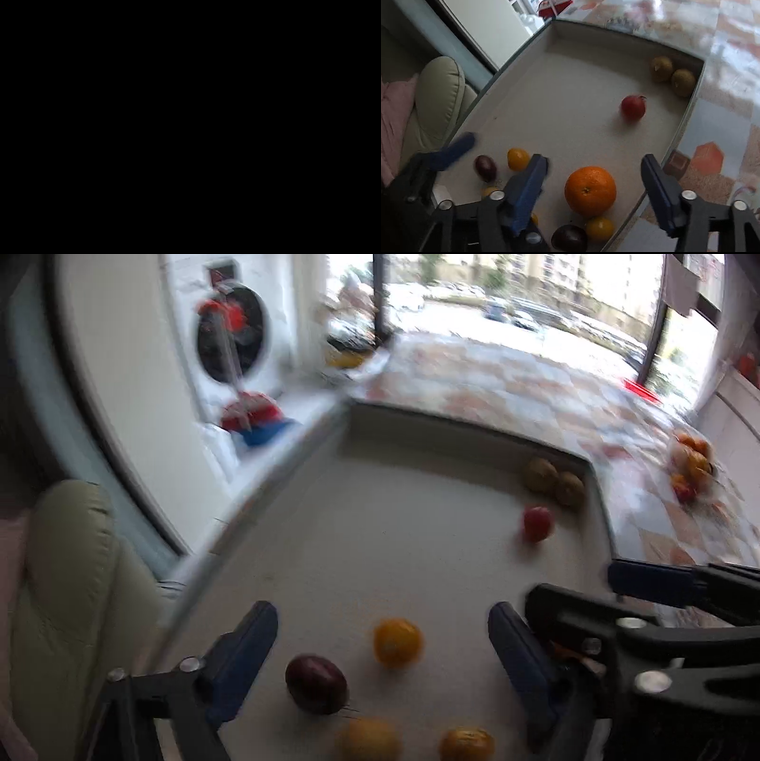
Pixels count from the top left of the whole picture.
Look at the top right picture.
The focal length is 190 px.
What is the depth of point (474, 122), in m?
0.21
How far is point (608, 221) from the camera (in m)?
0.12
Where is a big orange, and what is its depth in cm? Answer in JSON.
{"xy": [590, 191], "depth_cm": 12.1}
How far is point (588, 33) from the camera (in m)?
0.22
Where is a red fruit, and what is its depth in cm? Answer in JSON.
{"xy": [632, 107], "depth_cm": 16.2}
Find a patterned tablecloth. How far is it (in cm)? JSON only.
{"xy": [736, 39], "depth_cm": 19.4}
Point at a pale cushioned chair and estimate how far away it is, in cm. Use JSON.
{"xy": [440, 97], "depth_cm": 45.1}
